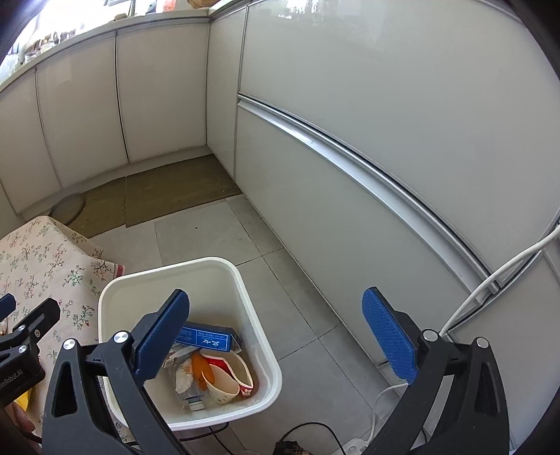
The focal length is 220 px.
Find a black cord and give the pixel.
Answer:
[314, 423]

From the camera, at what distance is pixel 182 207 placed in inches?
29.75

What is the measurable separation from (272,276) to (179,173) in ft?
2.169

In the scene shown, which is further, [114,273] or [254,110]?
[254,110]

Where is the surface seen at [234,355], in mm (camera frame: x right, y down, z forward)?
(-75, 227, 344)

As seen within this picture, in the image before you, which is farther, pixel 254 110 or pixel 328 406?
pixel 254 110

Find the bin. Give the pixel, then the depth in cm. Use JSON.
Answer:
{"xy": [168, 270], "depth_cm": 28.1}

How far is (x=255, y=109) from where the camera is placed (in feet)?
1.572

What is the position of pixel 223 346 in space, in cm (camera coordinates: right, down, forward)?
(-9.4, 20.7, 34.3)

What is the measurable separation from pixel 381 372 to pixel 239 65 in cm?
84.3

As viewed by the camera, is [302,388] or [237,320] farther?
[302,388]

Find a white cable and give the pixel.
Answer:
(493, 276)

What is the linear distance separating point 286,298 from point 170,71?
37.58 inches

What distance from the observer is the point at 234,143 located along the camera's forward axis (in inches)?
25.95

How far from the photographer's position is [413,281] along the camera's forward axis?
0.248 m

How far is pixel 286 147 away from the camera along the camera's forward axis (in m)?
0.424

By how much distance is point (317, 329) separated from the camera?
50.0cm

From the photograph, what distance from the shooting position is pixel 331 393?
0.385 m

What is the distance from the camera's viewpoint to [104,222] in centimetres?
64.8

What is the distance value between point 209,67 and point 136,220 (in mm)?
680

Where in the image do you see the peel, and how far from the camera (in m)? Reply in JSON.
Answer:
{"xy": [201, 368], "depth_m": 0.341}
